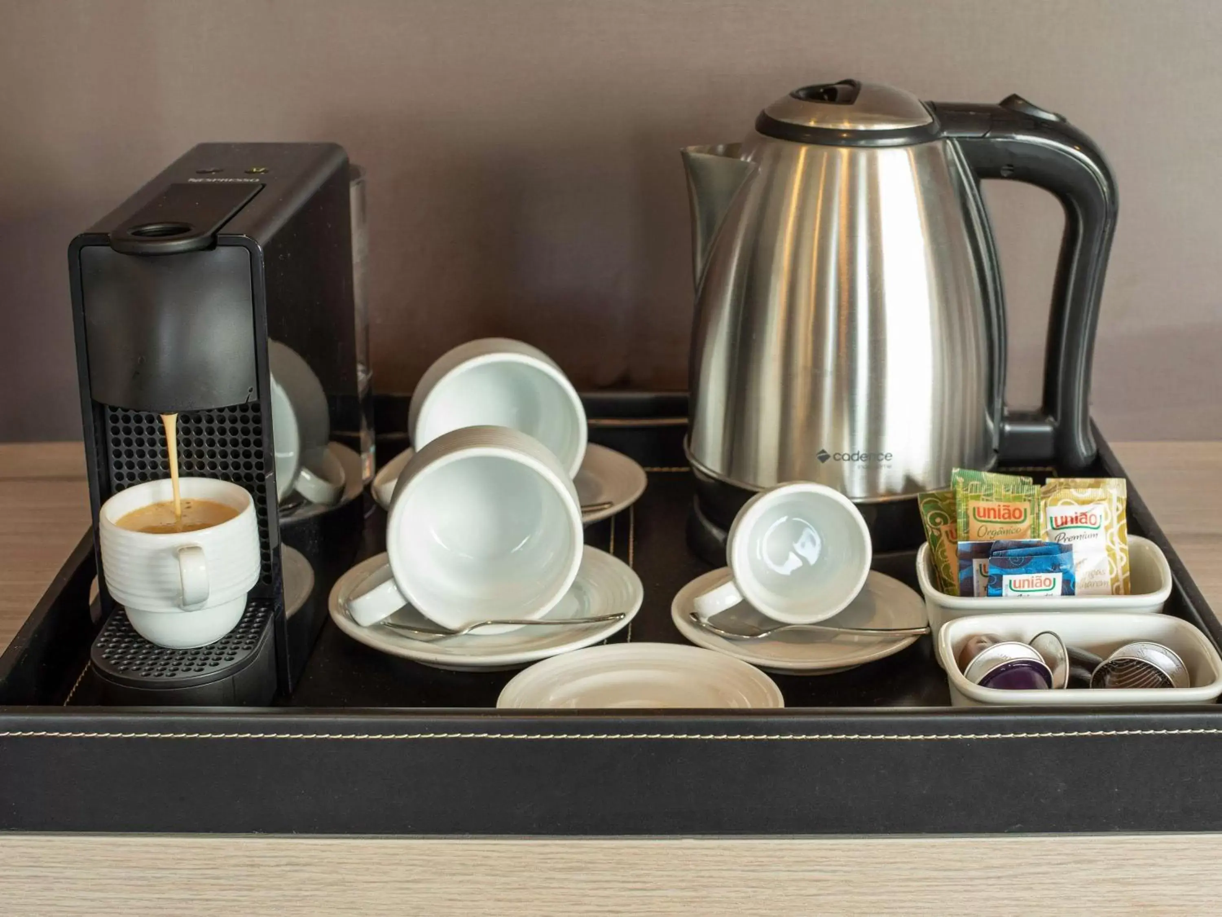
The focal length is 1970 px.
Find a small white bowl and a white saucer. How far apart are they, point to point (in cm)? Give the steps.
Small white bowl: pixel (1139, 599), depth ≈ 97.4 cm
White saucer: pixel (513, 646), depth ≈ 99.0 cm
Offset across the image ≈ 31.1 cm
Depth offset = 99.0 - 97.4 = 1.6 cm
Distance = √(offset across the image² + depth offset²) = √(31.1² + 1.6²) = 31.1 cm
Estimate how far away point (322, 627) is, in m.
1.03
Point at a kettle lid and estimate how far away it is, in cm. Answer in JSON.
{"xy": [848, 116], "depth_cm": 101.5}
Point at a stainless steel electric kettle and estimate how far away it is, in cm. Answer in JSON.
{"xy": [881, 296], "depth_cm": 102.2}
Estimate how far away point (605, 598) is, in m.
1.03
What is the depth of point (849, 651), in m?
0.99
